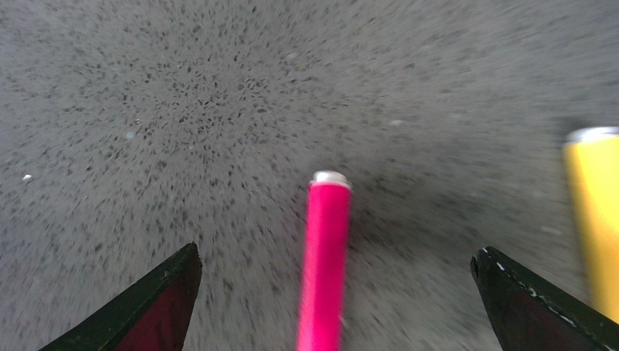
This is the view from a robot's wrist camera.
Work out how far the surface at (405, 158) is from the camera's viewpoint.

0.140 meters

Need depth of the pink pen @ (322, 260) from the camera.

0.128 meters

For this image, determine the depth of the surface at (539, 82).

0.138 meters

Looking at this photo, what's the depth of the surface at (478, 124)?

0.138 meters

